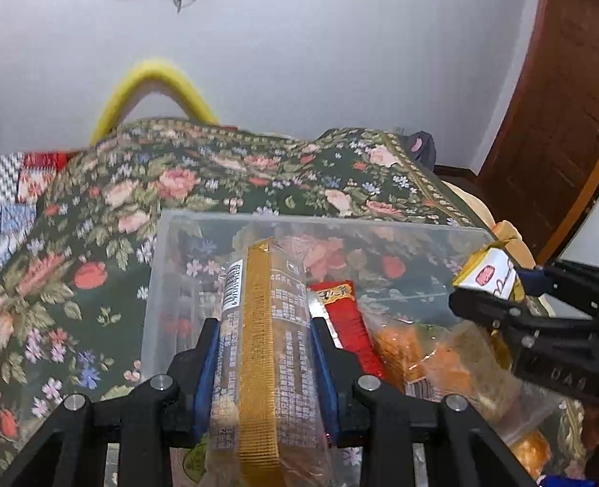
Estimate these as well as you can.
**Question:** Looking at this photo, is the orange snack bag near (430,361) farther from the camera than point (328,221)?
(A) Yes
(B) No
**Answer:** (B) No

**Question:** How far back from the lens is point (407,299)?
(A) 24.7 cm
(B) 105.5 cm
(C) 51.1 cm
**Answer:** (A) 24.7 cm

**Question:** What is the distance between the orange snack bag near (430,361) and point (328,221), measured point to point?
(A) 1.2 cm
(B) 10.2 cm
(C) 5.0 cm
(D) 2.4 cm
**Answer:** (B) 10.2 cm

